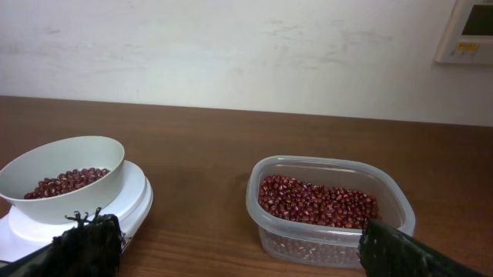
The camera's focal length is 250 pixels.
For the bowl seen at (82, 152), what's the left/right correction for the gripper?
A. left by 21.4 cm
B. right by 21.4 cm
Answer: A
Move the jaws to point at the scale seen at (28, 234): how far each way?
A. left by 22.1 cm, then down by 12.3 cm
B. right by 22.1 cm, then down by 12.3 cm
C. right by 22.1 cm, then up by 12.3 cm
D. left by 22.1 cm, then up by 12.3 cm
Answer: A
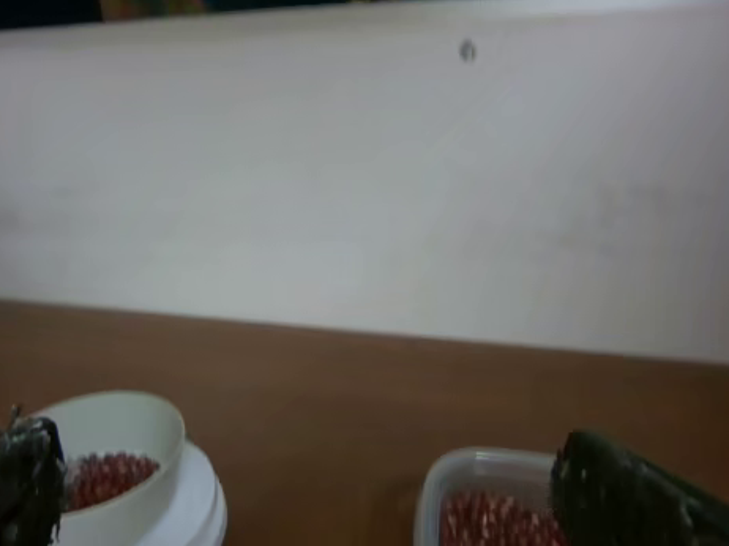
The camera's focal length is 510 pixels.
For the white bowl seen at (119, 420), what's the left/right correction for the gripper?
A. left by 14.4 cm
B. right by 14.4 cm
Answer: A
